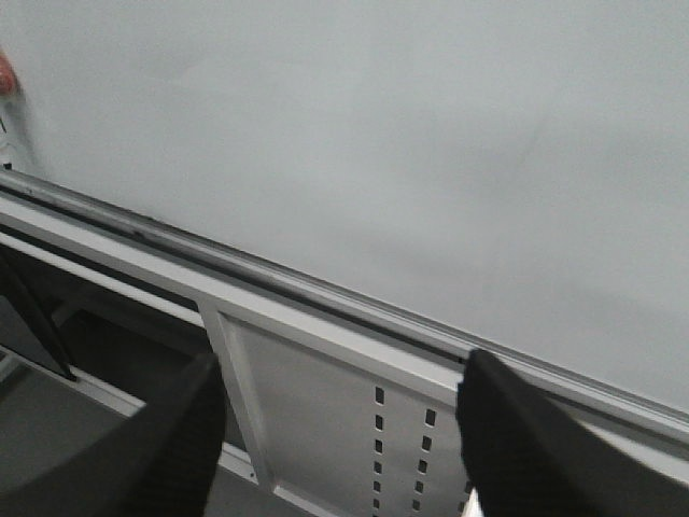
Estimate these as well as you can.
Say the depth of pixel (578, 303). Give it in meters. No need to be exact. approx. 0.24 m
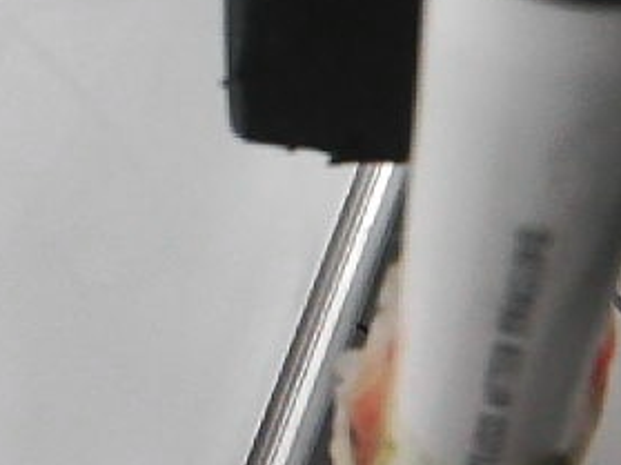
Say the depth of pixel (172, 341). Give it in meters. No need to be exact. approx. 0.27 m
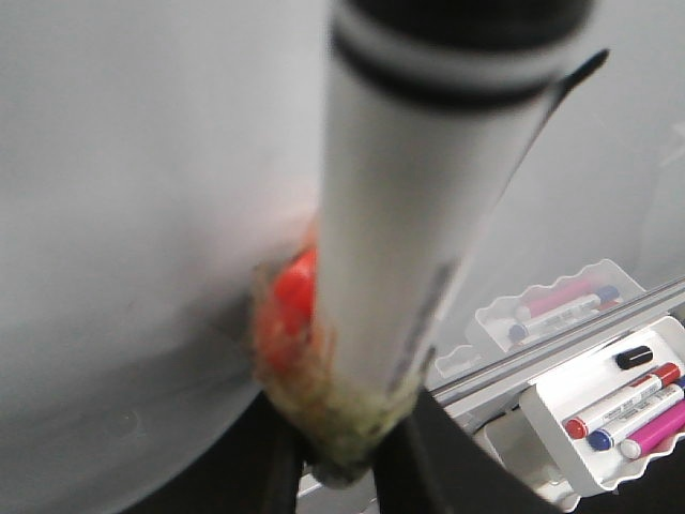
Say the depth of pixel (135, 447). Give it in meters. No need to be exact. approx. 0.11 m
